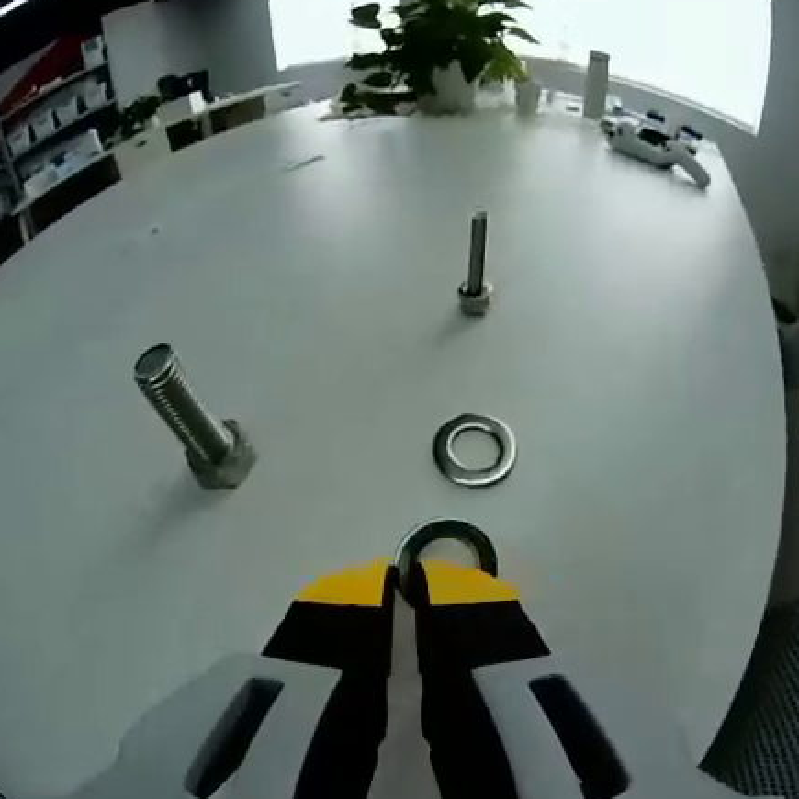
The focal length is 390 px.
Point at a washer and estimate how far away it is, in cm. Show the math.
Position in the image: (452, 467)
Edges: (434, 450), (515, 450)
Size in pixels = 515 − 434 = 81 px
Actual size ≈ 3.5 cm
Depth = focal length × actual size ÷ size in pixels = 390 × 3.5 ÷ 81 = 16.9 cm
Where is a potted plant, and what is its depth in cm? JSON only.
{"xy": [428, 79], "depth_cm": 57.1}
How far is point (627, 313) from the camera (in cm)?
22.2
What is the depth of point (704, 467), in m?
0.147
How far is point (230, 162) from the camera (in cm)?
52.8
